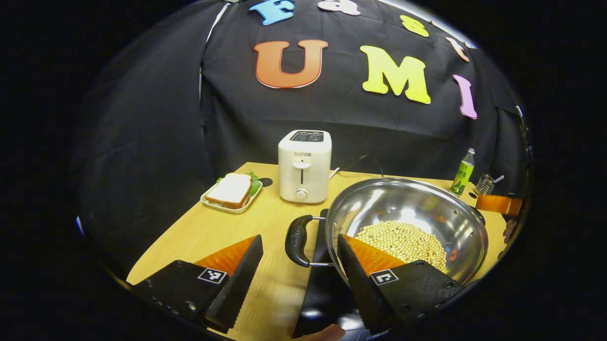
Query: In this picture, how far from the camera is the steel pot seen at x=409, y=204? No need to be exact. Don't use digits.
Result: twenty-five centimetres
Query: Give me the depth of the spot at x=223, y=190. No need to be exact. Don't use digits.
Result: thirty-three centimetres
Query: Determine whether the plate seen at x=238, y=210 is positioned farther from the camera than the spot at x=298, y=59. True or false?
Result: false
Query: quick check: the spot at x=420, y=223 or the spot at x=358, y=251 closer to cam?
Result: the spot at x=358, y=251
